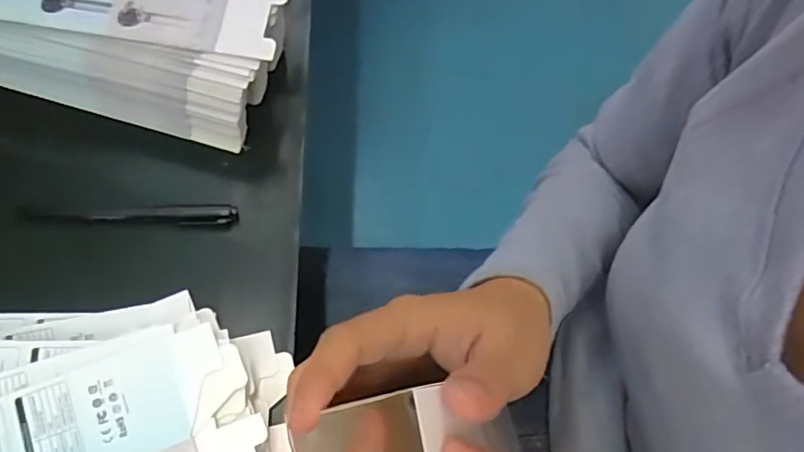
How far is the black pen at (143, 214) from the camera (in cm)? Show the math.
Edges: (18, 216), (240, 217)
Physical span parallel to the image plane ≈ 15.0 cm
Span in the image = sqrt((240 - 18)^2 + (217 - 216)^2) = 222 px
Focal length ≈ 570 px
Depth = focal length * physical span / span in the image = 570 * 15.0 / 222 = 38.5 cm
